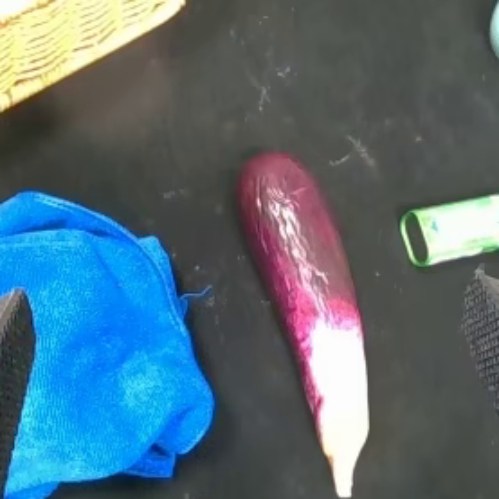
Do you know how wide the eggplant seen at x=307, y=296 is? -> It measures about 35 millimetres.
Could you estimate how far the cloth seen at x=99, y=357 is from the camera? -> The depth is 245 millimetres.
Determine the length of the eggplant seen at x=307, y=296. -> My estimate is 151 millimetres.
